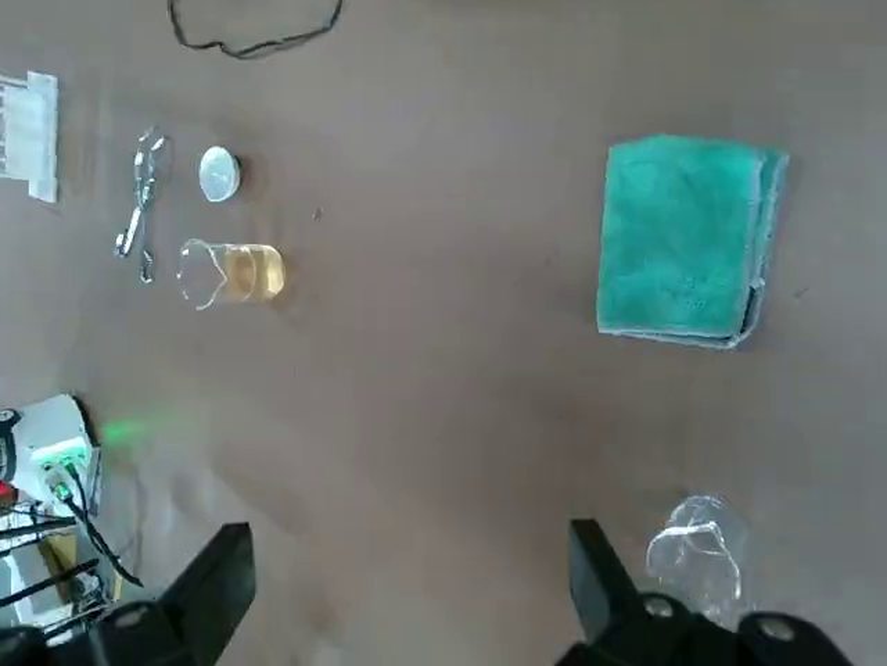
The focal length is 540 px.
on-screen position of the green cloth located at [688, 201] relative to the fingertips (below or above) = above
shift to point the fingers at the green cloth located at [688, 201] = right by 18 cm / up by 12 cm
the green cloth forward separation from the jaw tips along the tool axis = 24 cm
